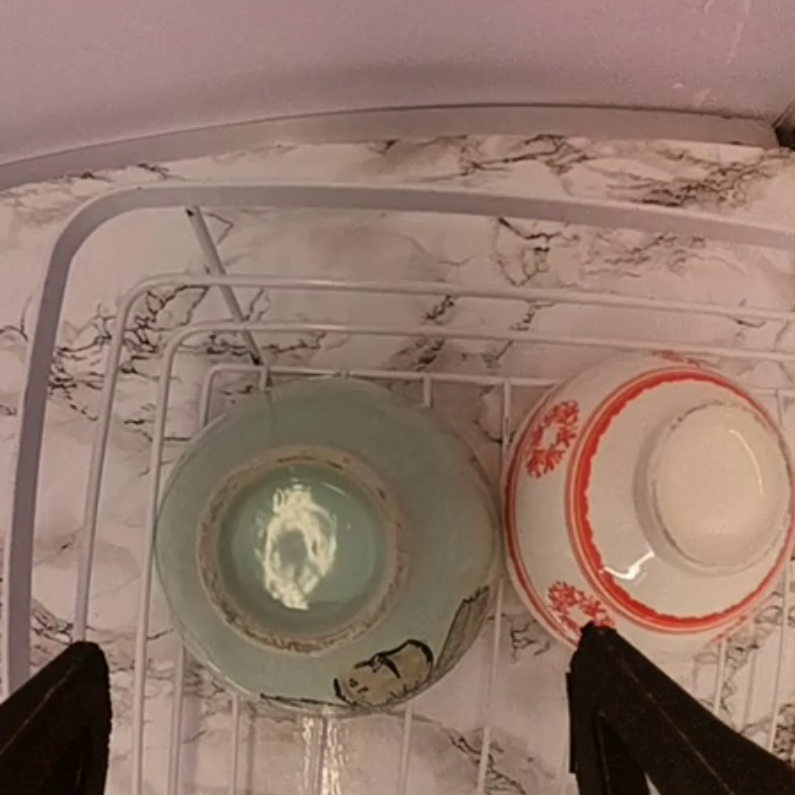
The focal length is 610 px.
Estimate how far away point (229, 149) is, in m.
0.277
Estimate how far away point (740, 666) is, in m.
0.198
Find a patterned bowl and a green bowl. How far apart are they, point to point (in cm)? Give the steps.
Patterned bowl: at (652, 501), depth ≈ 14.6 cm
Green bowl: at (330, 533), depth ≈ 14.7 cm
Difference across the image ≈ 8.7 cm
Depth difference = 14.7 − 14.6 = 0.1 cm
Distance = √(difference across the image² + depth difference²) = √(8.7² + 0.1²) = 8.7 cm
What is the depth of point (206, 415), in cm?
24.3
